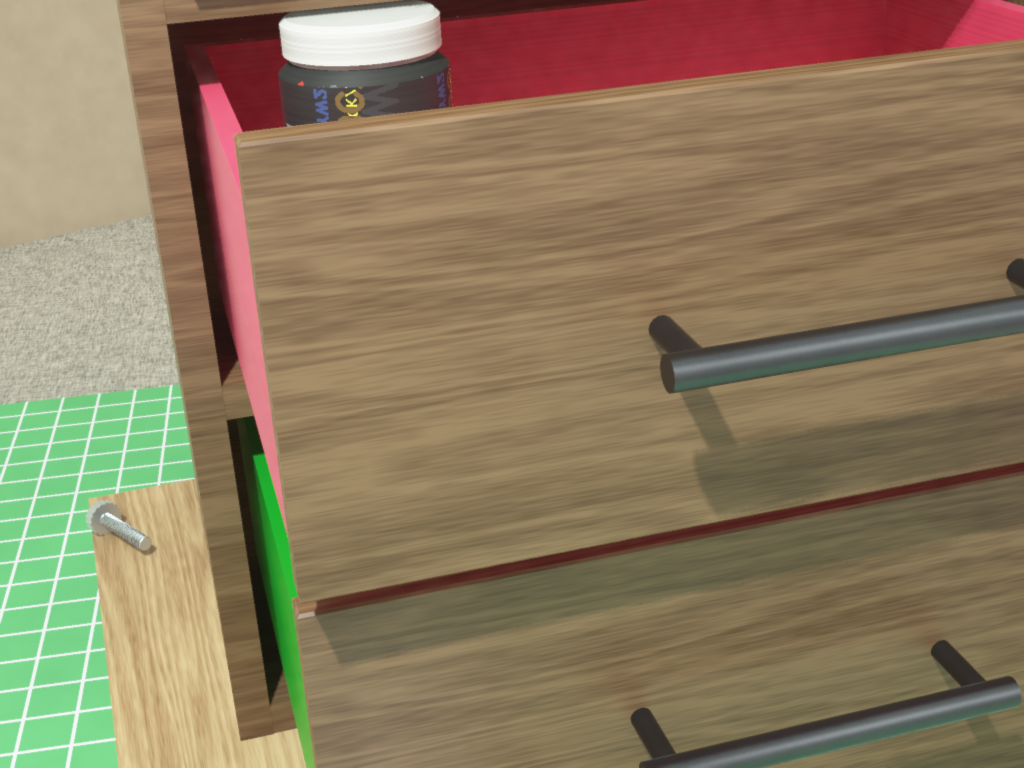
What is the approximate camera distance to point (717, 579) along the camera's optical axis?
47.8 cm

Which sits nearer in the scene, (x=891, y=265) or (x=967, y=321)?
(x=967, y=321)

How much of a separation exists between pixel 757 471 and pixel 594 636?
0.083 meters

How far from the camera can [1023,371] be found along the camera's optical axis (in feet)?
1.478

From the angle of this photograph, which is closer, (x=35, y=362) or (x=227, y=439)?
(x=227, y=439)

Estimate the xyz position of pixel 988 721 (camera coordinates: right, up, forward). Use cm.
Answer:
(18.1, -12.8, 54.1)

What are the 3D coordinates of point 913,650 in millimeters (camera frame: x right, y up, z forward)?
(146, -97, 515)

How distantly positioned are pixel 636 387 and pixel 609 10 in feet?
0.933

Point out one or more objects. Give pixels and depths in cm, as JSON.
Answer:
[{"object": "bolt", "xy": [112, 522], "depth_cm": 78.0}]

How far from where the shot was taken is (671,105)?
0.382 metres

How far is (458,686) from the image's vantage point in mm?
466

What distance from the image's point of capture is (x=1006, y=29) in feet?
1.935

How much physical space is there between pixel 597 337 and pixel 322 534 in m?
0.096

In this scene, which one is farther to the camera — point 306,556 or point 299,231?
point 306,556

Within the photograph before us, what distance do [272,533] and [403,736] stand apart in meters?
0.110

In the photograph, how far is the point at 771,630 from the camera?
493 millimetres

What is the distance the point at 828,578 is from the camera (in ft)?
1.610

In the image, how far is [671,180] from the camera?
0.390 metres
